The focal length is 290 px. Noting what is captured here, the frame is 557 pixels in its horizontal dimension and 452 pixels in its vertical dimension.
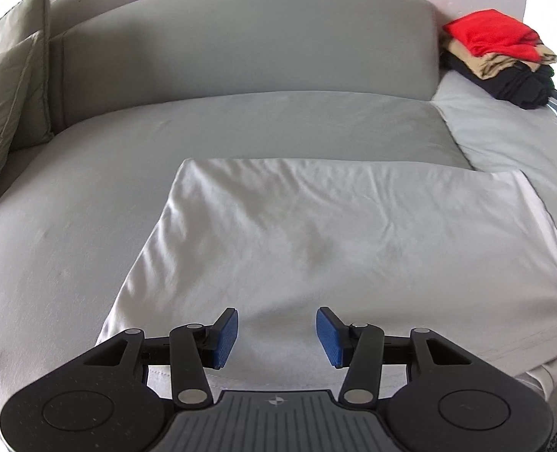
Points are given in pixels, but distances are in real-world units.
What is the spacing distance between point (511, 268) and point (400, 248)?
11.3 cm

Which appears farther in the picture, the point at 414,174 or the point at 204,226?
the point at 414,174

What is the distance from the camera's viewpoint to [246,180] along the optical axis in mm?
281

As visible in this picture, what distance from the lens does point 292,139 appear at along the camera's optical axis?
35.0 centimetres

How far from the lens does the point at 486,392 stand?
49mm

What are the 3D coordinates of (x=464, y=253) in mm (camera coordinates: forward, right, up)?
(203, 157, -21)

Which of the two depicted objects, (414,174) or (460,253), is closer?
(460,253)

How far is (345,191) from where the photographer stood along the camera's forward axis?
27.0 cm

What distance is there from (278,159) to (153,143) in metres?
0.19

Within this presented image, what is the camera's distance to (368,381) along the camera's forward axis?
2.49 inches

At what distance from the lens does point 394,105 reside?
440 mm

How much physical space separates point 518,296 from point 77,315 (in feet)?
1.16

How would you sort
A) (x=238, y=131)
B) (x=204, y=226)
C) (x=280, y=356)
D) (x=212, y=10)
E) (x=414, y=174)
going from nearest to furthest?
(x=280, y=356) → (x=204, y=226) → (x=414, y=174) → (x=238, y=131) → (x=212, y=10)

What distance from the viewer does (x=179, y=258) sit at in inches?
8.14

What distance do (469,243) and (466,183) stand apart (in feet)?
0.36

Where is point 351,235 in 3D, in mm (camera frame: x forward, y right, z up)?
(224, 58, -8)

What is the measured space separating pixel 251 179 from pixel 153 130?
0.738 feet

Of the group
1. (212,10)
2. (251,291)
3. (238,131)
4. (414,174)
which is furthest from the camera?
(212,10)

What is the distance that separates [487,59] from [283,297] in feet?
1.88

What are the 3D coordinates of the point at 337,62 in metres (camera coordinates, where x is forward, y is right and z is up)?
(0.474, 0.112, 0.317)

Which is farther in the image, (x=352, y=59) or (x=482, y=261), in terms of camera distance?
(x=352, y=59)

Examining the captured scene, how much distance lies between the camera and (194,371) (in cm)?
6.8

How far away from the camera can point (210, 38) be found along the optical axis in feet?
1.51
